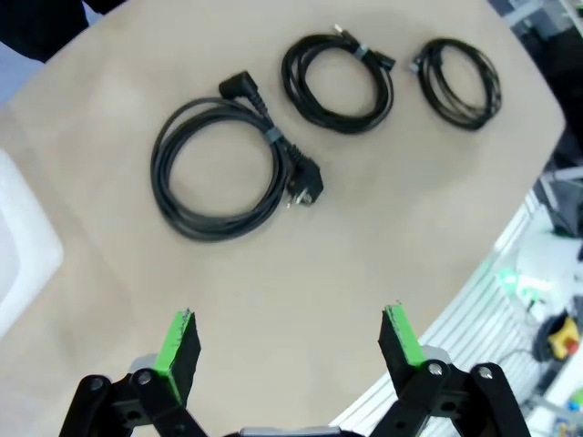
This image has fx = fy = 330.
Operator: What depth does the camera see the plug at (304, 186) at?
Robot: 34.6 cm from the camera.
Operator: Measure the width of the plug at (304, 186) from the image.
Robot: I'd estimate 3.6 cm.
